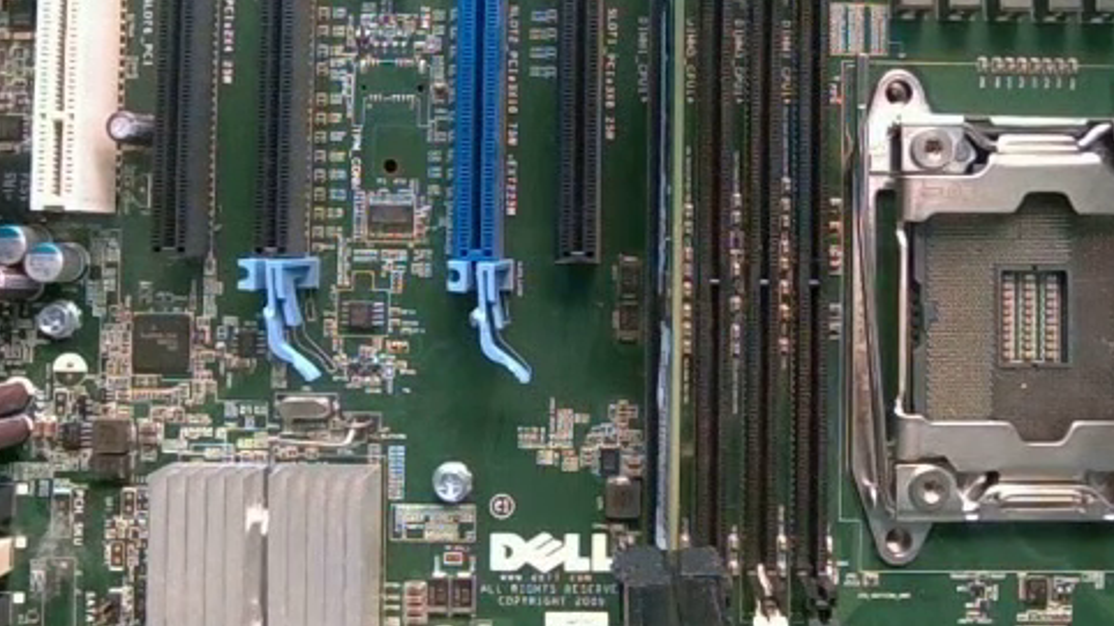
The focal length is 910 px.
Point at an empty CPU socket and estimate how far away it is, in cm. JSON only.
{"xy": [1038, 313], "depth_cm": 19.1}
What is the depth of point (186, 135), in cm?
18.4
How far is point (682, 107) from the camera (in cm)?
18.7
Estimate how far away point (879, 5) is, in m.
0.20
